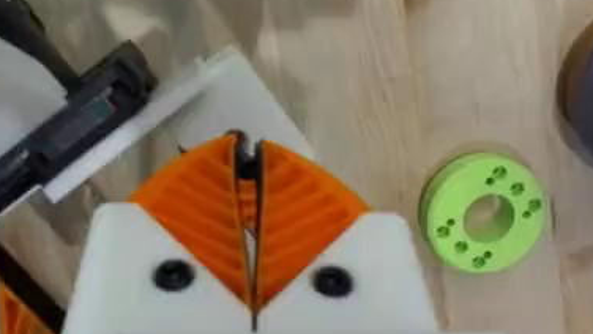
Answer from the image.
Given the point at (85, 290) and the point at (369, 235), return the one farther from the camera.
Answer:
point at (369, 235)
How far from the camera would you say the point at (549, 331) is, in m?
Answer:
0.494
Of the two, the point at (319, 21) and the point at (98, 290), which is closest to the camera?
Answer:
point at (98, 290)
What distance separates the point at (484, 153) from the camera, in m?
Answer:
0.430
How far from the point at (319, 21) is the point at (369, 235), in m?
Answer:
0.258
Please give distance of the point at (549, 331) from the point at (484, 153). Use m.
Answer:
0.168
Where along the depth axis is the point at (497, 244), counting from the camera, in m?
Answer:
0.438
